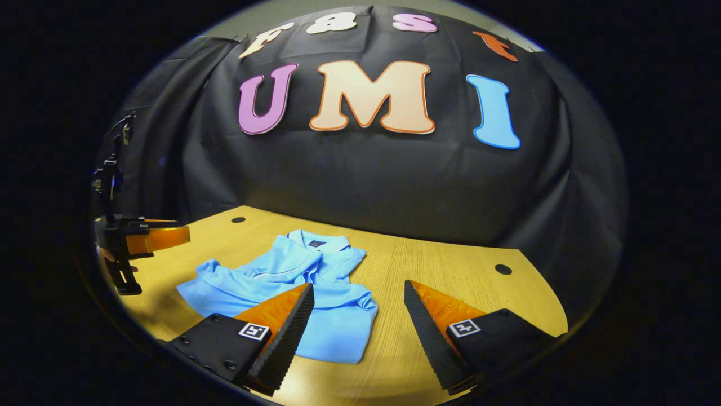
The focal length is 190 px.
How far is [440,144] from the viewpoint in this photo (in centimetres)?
42.4

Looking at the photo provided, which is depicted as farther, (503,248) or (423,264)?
(503,248)

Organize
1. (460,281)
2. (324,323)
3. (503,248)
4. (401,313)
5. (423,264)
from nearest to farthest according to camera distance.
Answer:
1. (324,323)
2. (401,313)
3. (460,281)
4. (423,264)
5. (503,248)

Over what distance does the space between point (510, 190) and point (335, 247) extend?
0.546m

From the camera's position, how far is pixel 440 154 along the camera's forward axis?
43.3 cm

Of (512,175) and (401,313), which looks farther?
(512,175)

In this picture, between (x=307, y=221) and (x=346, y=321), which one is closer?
(x=346, y=321)

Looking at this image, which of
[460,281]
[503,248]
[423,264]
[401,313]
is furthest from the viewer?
[503,248]

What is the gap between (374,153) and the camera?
0.472 metres

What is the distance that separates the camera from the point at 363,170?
1.623ft

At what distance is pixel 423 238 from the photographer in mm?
525

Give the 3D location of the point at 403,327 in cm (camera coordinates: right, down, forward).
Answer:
(6.4, 20.8, 21.3)

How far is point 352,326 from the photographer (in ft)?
0.686

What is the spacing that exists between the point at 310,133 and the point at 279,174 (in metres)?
0.188

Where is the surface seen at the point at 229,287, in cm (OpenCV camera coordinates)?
(-24.0, 16.5, 23.1)

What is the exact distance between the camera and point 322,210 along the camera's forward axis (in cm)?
57.1

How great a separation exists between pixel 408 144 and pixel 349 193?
23.1cm

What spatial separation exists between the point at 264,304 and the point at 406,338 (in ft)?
0.710

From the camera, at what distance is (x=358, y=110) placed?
17.42 inches

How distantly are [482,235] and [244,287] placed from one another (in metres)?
0.643

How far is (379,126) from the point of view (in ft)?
1.464

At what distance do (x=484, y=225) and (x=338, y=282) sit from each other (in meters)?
0.464

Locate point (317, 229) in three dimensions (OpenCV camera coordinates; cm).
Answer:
(-13.2, 7.3, 53.6)
